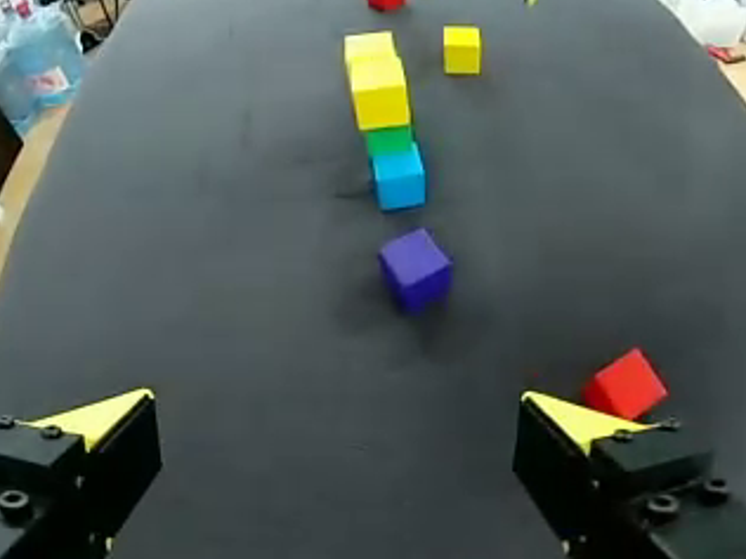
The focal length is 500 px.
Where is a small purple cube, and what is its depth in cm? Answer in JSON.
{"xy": [419, 272], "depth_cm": 26.4}
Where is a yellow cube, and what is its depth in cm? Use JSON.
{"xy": [376, 79], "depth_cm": 27.6}
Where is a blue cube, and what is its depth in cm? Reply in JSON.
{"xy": [397, 171], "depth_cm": 30.9}
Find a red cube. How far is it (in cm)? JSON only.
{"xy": [624, 390], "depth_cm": 20.3}
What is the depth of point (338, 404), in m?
0.255
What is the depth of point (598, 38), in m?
0.419
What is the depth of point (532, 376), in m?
0.245
